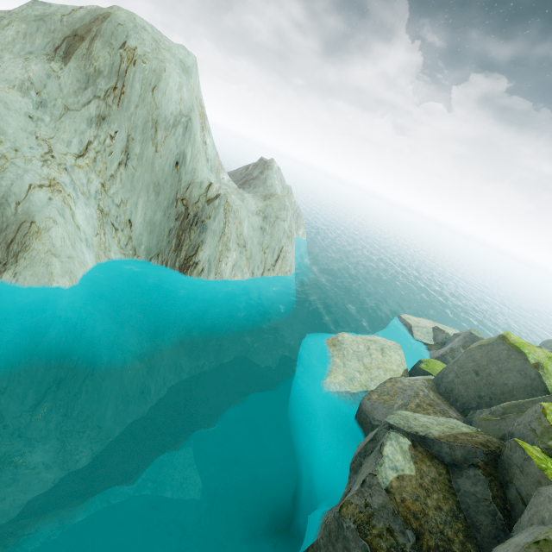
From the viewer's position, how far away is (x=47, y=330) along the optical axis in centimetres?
1473

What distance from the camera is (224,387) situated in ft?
72.2

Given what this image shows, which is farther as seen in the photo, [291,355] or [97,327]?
[291,355]

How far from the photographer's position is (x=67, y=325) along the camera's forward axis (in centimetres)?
1511

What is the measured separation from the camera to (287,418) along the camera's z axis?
57.0ft

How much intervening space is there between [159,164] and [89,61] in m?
6.36

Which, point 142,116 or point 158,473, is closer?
point 158,473

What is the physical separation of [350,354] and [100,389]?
15824mm

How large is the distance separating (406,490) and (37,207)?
19.3 metres

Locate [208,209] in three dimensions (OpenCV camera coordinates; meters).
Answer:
(-4.86, -4.79, 19.80)

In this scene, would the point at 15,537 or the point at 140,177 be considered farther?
the point at 140,177

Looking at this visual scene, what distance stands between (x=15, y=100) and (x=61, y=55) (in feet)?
13.1

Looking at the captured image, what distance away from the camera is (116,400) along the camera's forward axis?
57.0 ft

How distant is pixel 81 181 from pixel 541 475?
2278 cm

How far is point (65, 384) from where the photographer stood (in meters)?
15.7

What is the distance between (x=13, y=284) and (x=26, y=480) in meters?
9.67

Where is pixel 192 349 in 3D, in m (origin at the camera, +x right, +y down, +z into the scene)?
(-6.39, 5.67, 21.20)

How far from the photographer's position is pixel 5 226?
1355cm

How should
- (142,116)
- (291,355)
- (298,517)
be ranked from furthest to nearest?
(291,355), (142,116), (298,517)

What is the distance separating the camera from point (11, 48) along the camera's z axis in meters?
15.1

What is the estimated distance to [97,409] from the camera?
1691 cm

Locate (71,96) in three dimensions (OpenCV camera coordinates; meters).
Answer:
(-11.90, -10.45, 16.03)

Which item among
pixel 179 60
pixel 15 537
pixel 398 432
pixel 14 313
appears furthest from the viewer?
pixel 179 60
